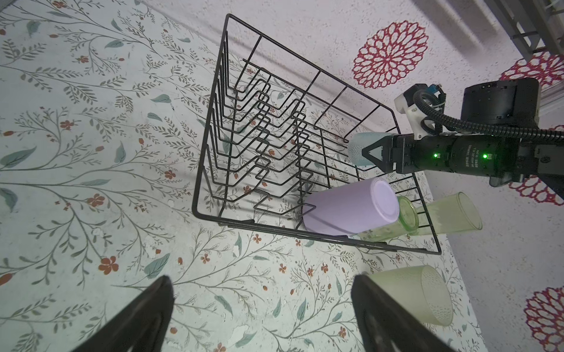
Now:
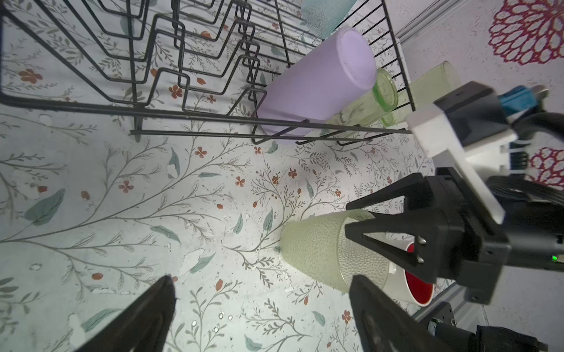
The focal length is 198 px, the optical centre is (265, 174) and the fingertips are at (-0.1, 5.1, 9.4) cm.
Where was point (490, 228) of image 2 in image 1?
out of view
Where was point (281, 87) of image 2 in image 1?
[325, 203]
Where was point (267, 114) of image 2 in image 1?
[310, 219]
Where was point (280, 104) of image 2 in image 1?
[321, 214]
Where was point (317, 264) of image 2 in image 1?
out of view
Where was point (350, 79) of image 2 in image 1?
[380, 215]
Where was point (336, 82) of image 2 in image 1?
[368, 213]
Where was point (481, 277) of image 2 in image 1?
out of view
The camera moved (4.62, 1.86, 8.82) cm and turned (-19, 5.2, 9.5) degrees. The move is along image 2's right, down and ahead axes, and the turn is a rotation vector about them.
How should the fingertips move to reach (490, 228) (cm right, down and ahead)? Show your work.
Same point in image 1: out of view, so can't triangulate
Depth ≈ 13.8 cm
Right of the camera ≈ 15.7 cm
Down from the camera ≈ 3.5 cm
From the fingertips = (right, down, depth) - fingertips = (15.7, 3.5, 13.8) - (-0.1, 5.1, 9.4) = (15.8, -1.6, 4.4) cm
Between the fingers? no
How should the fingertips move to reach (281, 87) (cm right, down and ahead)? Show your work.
Same point in image 1: (325, 203)
Lens distortion: small, but non-square pixels can throw off triangulation
Depth ≈ 23.3 cm
Right of the camera ≈ 1.9 cm
Down from the camera ≈ -9.6 cm
From the fingertips = (right, down, depth) - fingertips = (1.9, -9.6, 23.3) - (-0.1, 5.1, 9.4) = (2.0, -14.7, 13.9) cm
Between the fingers? no
